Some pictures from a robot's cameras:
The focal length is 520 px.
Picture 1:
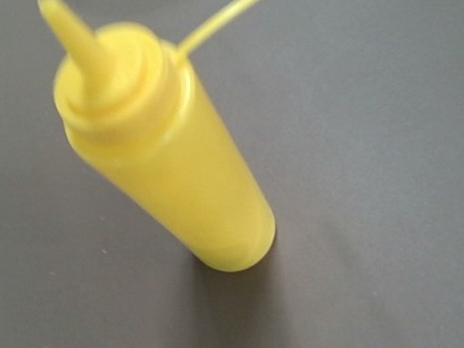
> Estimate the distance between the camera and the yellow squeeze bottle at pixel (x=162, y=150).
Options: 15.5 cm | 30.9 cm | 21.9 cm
15.5 cm
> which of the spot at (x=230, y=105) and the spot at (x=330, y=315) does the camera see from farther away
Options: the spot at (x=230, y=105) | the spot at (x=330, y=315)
the spot at (x=230, y=105)
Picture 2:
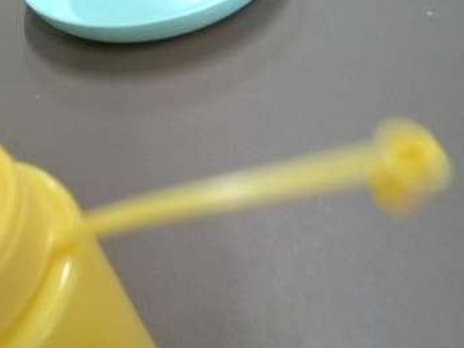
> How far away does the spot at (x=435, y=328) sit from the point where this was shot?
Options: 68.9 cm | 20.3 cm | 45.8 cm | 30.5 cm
20.3 cm
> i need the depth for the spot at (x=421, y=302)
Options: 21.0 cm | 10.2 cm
21.0 cm
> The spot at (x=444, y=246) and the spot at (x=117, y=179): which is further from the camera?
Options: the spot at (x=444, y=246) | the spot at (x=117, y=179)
the spot at (x=117, y=179)
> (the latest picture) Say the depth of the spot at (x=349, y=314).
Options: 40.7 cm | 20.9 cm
20.9 cm
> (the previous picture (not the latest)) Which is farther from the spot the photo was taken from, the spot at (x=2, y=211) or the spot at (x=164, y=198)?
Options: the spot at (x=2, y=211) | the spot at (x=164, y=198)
the spot at (x=2, y=211)
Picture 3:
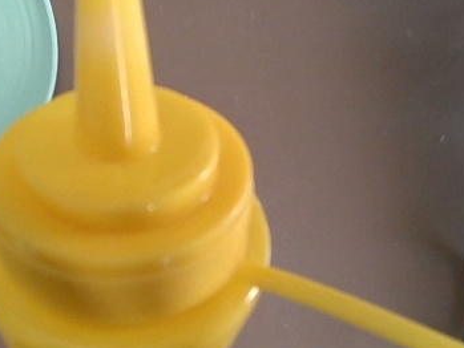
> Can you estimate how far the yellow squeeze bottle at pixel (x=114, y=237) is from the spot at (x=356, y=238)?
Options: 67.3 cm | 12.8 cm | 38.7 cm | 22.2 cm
38.7 cm
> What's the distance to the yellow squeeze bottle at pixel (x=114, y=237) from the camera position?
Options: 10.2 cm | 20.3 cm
10.2 cm
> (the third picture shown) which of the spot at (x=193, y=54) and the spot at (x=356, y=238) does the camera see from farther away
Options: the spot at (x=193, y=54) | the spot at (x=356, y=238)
the spot at (x=356, y=238)
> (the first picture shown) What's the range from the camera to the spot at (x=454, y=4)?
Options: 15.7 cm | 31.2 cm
31.2 cm
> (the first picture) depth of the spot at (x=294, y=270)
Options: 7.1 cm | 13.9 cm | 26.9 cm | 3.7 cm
26.9 cm
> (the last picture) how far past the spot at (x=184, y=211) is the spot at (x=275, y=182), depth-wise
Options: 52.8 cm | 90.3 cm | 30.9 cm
30.9 cm
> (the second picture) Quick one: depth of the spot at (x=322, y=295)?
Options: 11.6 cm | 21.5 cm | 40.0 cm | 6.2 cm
21.5 cm
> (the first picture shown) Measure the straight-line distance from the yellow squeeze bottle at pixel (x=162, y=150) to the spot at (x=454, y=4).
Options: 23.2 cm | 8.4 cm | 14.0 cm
23.2 cm
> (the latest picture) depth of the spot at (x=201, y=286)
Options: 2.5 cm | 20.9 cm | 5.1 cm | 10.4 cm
10.4 cm
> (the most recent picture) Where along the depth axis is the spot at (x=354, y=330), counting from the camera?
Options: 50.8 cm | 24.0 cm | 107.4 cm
50.8 cm
